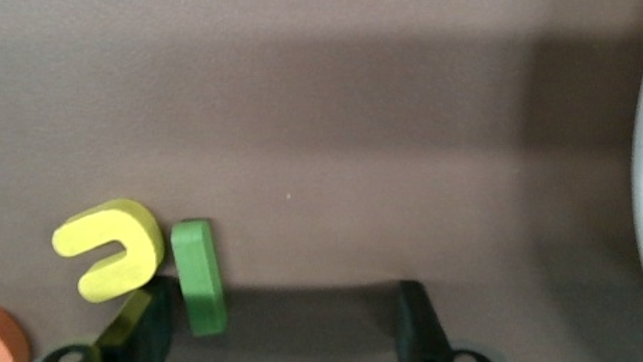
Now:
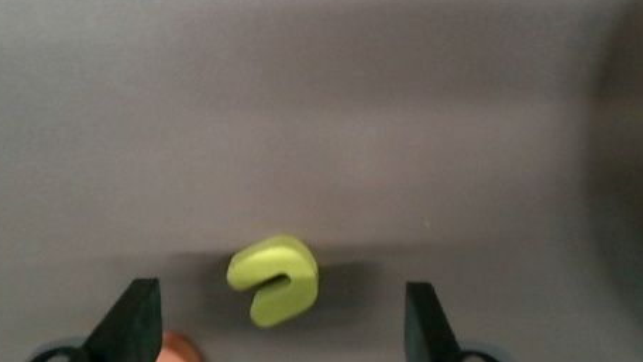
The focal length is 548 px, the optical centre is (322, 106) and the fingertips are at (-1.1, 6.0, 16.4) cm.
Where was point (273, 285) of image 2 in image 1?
[110, 257]
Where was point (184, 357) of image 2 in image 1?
out of view
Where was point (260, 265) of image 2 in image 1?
[90, 230]
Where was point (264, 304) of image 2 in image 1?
[95, 277]
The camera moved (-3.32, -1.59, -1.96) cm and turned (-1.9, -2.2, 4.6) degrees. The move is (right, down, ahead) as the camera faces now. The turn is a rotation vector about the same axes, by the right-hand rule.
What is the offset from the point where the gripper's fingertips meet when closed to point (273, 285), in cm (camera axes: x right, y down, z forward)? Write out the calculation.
In image 1: (110, 257)
Lens distortion: small
With the camera's turn undone = (110, 257) rotated by (1.9, 2.2, -4.6) degrees = (147, 251)
Disparity in x = 147 − 273 = -126 px
Pixels from centre = 147 − 322 = -175 px
Depth = (focal length × move right − pixels from centre × move ahead) ÷ disparity = (548 × (-3.32) − (-175) × (-1.96)) ÷ (-126) = (-1819.36 − 343) ÷ (-126) = -2162.36 ÷ (-126) = 17.2 cm
Right of the camera = (x − centre x) × depth ÷ focal length = (273 − 322) × 17.2 ÷ 548 = -1.5 cm
Down from the camera = (y − centre y) × depth ÷ focal length = (285 − 106) × 17.2 ÷ 548 = 5.6 cm
Offset = (right, down, depth) − fingertips = (-1.5, 5.6, 17.2) − (-1.1, 6.0, 16.4) = (-0.4, -0.4, 0.8) cm
Would closing now pinch that exact spot? maybe
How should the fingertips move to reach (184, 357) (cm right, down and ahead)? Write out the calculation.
In image 1: out of view, so can't triangulate
Estimated depth ≈ 17.2 cm
Right of the camera = (x − centre x) × depth ÷ focal length = (184 − 322) × 17.2 ÷ 548 = -4.3 cm
Down from the camera = (y − centre y) × depth ÷ focal length = (357 − 106) × 17.2 ÷ 548 = 7.9 cm
Offset = (right, down, depth) − fingertips = (-4.3, 7.9, 17.2) − (-1.1, 6.0, 16.4) = (-3.2, 1.9, 0.8) cm
Would closing now pinch that exact spot? no
